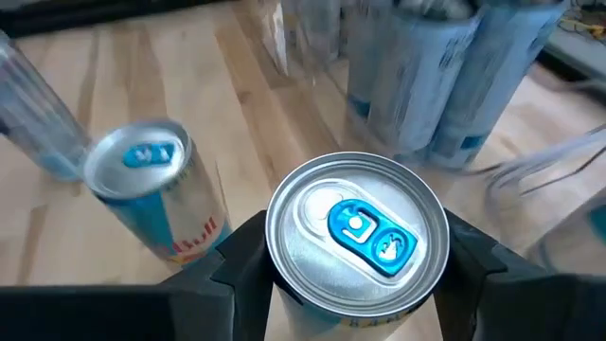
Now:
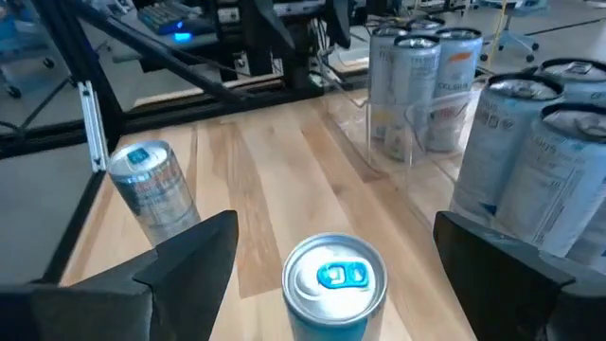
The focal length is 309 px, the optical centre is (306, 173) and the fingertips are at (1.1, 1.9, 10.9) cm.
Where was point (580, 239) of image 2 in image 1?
[438, 130]
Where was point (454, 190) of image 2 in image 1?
[345, 98]
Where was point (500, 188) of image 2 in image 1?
[370, 86]
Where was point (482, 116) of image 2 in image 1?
[357, 4]
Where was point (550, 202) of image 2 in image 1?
[400, 91]
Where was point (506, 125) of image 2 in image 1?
[373, 13]
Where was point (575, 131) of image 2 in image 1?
[418, 9]
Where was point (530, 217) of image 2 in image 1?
[387, 109]
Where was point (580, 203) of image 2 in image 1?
[428, 88]
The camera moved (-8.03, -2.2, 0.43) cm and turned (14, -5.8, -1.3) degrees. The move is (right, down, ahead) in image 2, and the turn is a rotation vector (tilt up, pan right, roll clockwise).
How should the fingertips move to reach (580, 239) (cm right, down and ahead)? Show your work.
In image 1: (438, 130)
Lens distortion: small
Corrected for the turn = (438, 130) rotated by (-14, 5.8, 1.3) degrees = (477, 209)
Parallax in x = 477 − 580 = -103 px
Pixels from centre = 477 − 306 = 171 px
Depth = (focal length × move right − pixels from centre × move ahead) ÷ parallax = (309 × (-8.03) − 171 × 0.43) ÷ (-103) = (-2481.27 − 73.53) ÷ (-103) = -2554.8 ÷ (-103) = 24.8 cm
Right of the camera ≈ 22.2 cm
Down from the camera ≈ 5.3 cm
From the fingertips = (right, down, depth) − fingertips = (22.2, 5.3, 24.8) − (1.1, 1.9, 10.9) = (21.1, 3.4, 13.9) cm
Between the fingers? no
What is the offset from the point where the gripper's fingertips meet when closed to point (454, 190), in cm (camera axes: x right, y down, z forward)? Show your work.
In image 1: (345, 98)
Lens distortion: small
Corrected for the turn = (345, 98) rotated by (-14, 5.8, 1.3) degrees = (377, 176)
Parallax in x = 377 − 454 = -77 px
Pixels from centre = 377 − 306 = 71 px
Depth = (focal length × move right − pixels from centre × move ahead) ÷ parallax = (309 × (-8.03) − 71 × 0.43) ÷ (-77) = (-2481.27 − 30.53) ÷ (-77) = -2511.8 ÷ (-77) = 32.6 cm
Right of the camera = (x − centre x) × depth ÷ focal length = (454 − 306) × 32.6 ÷ 309 = 15.6 cm
Down from the camera = (y − centre y) × depth ÷ focal length = (190 − 173) × 32.6 ÷ 309 = 1.8 cm
From the fingertips = (right, down, depth) − fingertips = (15.6, 1.8, 32.6) − (1.1, 1.9, 10.9) = (14.5, -0.1, 21.7) cm
Between the fingers? no
